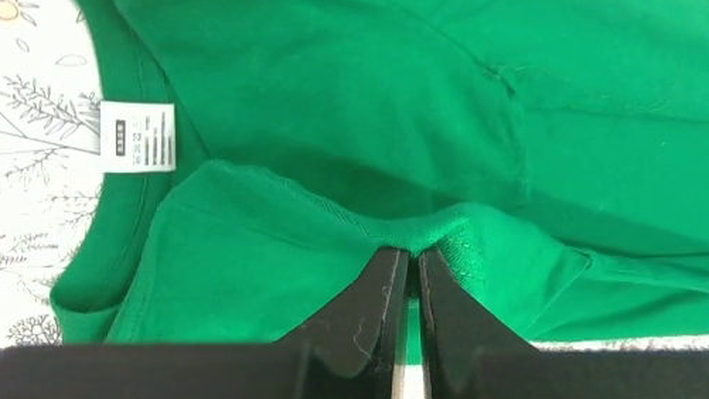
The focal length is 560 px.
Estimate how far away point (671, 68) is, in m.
0.351
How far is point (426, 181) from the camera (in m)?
0.299
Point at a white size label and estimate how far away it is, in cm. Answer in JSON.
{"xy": [135, 129], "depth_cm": 24.0}
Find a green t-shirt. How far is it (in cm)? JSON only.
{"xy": [629, 142], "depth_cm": 35.7}
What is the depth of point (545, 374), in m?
0.033
